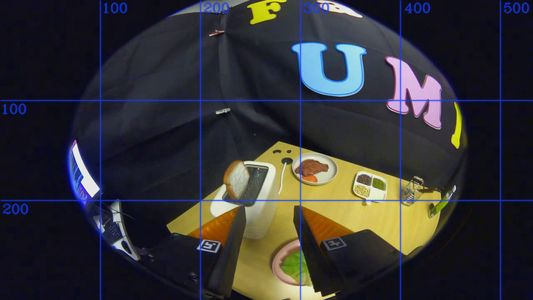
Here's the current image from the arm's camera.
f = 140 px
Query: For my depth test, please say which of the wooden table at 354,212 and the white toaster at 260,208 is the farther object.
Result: The wooden table.
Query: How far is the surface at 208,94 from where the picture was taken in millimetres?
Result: Approx. 651 millimeters.
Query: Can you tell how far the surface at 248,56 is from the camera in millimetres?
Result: Approx. 547 millimeters.
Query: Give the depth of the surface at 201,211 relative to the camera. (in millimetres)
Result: Approx. 403 millimeters.
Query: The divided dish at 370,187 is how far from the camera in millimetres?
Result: Approx. 412 millimeters.
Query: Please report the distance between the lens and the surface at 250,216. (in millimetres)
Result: Approx. 242 millimeters.
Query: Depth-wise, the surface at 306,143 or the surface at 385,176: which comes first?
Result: The surface at 385,176.
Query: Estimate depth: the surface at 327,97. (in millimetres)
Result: Approx. 504 millimeters.
